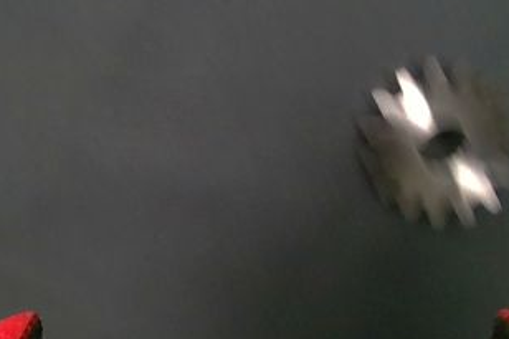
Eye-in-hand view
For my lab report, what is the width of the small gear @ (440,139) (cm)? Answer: 5.2 centimeters
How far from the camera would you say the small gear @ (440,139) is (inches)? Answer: 8.9 inches
